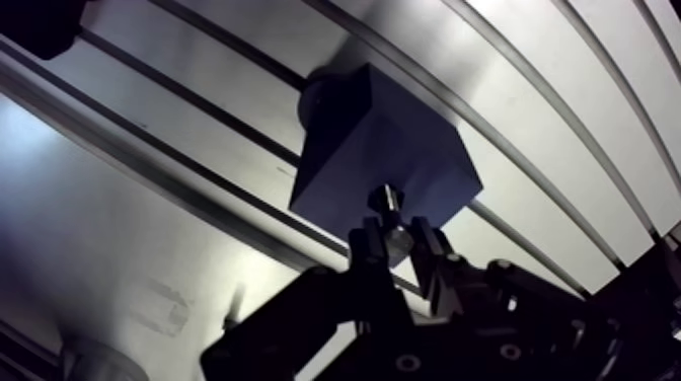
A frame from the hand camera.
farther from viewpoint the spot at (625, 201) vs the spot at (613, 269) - The spot at (613, 269)
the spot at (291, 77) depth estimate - 241 millimetres
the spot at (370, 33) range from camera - 220 millimetres
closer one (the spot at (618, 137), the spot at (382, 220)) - The spot at (382, 220)
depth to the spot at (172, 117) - 256 millimetres
